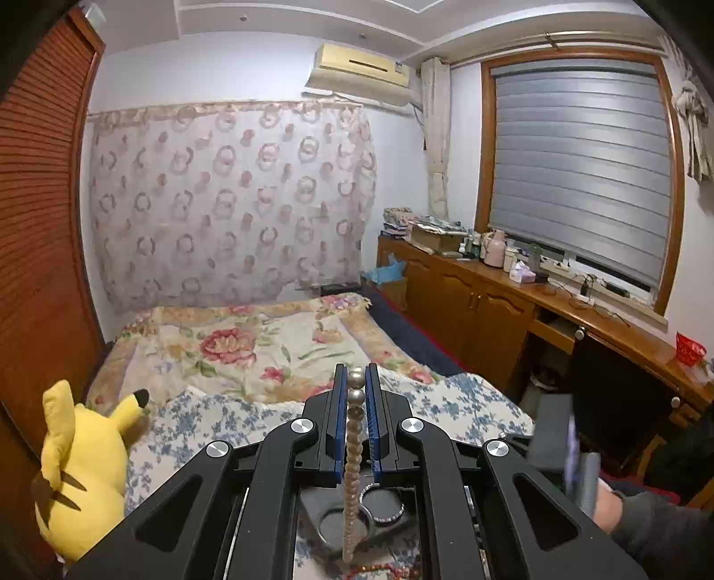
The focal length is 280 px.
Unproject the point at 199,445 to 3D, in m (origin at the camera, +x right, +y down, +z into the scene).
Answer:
(-0.240, 0.216, 0.328)

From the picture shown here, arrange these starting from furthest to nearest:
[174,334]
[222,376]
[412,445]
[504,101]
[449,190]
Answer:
[449,190] → [504,101] → [174,334] → [222,376] → [412,445]

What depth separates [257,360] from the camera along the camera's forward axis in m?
1.002

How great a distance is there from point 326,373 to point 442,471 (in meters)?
0.941

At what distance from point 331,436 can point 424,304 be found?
193.0 centimetres

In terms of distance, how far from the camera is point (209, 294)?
74.60 inches

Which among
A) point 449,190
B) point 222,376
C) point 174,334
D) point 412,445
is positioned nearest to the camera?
point 412,445

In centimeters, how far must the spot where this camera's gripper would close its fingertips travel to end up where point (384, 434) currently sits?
5.5

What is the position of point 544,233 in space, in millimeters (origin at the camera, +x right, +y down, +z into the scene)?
(1233, -461, 1460)

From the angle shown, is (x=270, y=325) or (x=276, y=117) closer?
(x=270, y=325)

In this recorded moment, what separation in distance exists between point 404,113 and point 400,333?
6.582ft

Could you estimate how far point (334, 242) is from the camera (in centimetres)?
219.7

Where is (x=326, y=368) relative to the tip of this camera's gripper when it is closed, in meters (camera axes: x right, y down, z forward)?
(-0.112, 0.205, 0.867)

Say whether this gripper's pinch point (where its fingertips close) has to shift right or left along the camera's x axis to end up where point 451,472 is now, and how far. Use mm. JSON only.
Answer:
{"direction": "right", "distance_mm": 24}

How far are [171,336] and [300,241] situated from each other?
1.290 m

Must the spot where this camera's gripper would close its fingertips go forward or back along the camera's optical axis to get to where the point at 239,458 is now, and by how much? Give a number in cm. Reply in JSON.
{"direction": "back", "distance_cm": 6.3}

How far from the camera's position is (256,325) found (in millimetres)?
1234

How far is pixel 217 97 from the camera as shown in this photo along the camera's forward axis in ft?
4.455

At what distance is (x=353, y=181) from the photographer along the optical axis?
2.060 meters

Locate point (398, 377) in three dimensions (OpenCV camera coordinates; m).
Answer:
(0.146, 0.261, 0.938)

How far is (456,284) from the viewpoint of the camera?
1653 millimetres

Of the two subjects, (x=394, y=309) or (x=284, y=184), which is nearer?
(x=394, y=309)

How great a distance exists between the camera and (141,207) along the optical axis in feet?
4.616

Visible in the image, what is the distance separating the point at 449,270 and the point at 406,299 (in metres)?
0.501

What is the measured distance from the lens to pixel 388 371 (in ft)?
3.219

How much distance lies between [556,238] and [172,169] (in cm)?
261.9
